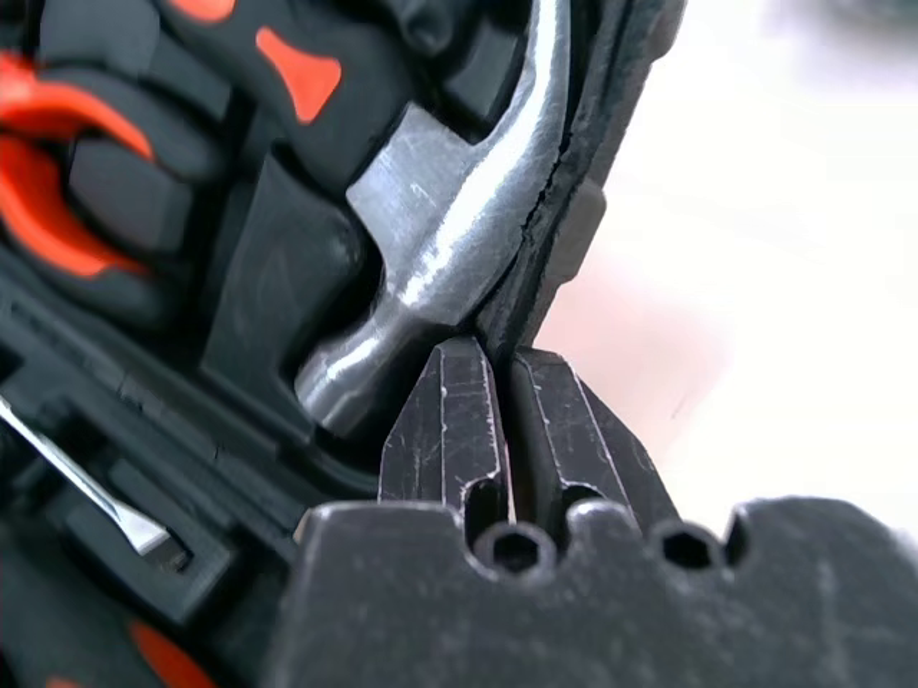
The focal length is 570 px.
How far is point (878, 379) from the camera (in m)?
0.192
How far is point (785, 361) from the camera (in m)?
0.197
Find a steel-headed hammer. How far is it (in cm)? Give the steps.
Pixel: (446, 244)
Endpoints: (302, 403), (569, 33)
Apparent size = √((569 − 302)² + (403 − 33)²) = 456 px
Actual size ≈ 7.0 cm
Depth = focal length × actual size / apparent size = 570 × 7.0 / 456 = 8.8 cm
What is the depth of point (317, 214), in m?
0.092
